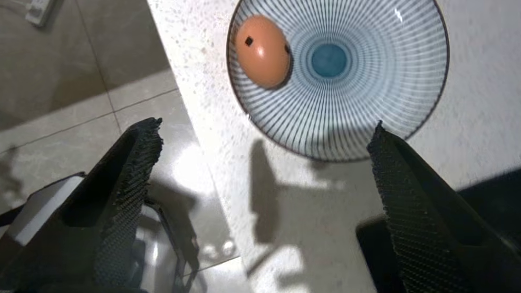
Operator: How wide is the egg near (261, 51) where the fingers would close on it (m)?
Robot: 0.04 m
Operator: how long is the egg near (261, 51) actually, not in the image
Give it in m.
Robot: 0.06 m
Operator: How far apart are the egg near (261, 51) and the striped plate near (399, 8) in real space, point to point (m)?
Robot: 0.13 m
